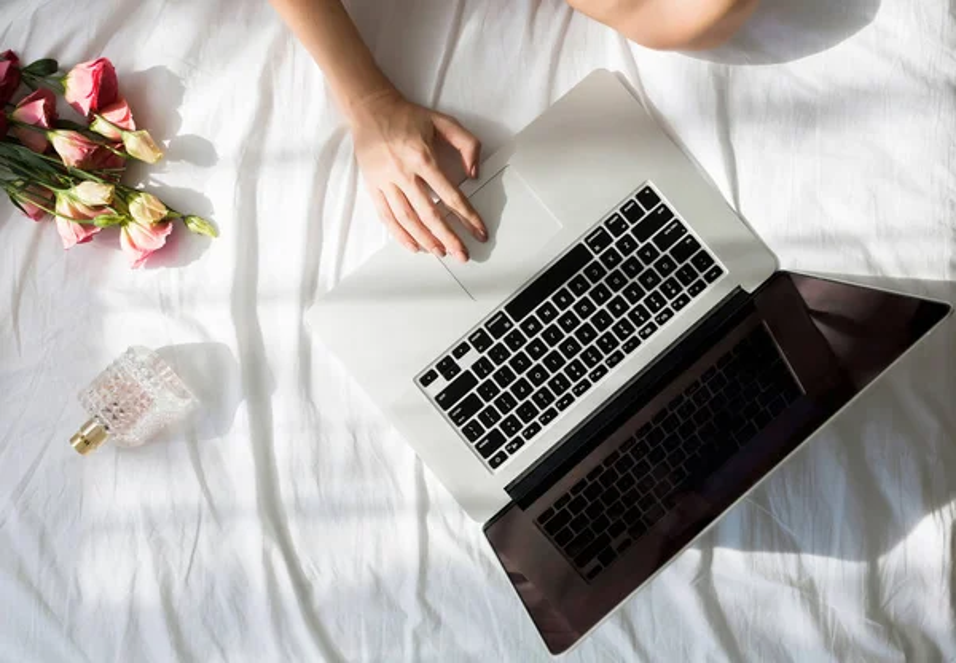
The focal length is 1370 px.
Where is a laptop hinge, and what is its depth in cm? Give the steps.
Position in the image: (630, 399)
Endpoints: (515, 501), (751, 297)
Size in pixels = sqrt((751 - 515)^2 + (501 - 297)^2) = 312 px
True size ≈ 25.5 cm
Depth = focal length * true size / size in pixels = 1370 * 25.5 / 312 = 112.0 cm
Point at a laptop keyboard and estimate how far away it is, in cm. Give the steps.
Position in the image: (571, 329)
Endpoints: (453, 424), (685, 227)
Size in pixels = sqrt((685 - 453)^2 + (424 - 227)^2) = 304 px
True size ≈ 25.7 cm
Depth = focal length * true size / size in pixels = 1370 * 25.7 / 304 = 115.8 cm
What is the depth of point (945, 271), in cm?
117.6
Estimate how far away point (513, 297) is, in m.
1.152
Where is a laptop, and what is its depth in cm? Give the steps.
Position in the image: (606, 353)
Endpoints: (362, 386), (945, 314)
Size in pixels = sqrt((945 - 362)^2 + (386 - 314)^2) = 587 px
True size ≈ 49.4 cm
Depth = focal length * true size / size in pixels = 1370 * 49.4 / 587 = 115.3 cm
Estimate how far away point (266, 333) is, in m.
1.212
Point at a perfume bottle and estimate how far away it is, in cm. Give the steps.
Position in the image: (131, 400)
Endpoints: (70, 439), (176, 375)
Size in pixels = sqrt((176 - 70)^2 + (439 - 375)^2) = 124 px
True size ≈ 10.7 cm
Depth = focal length * true size / size in pixels = 1370 * 10.7 / 124 = 118.2 cm
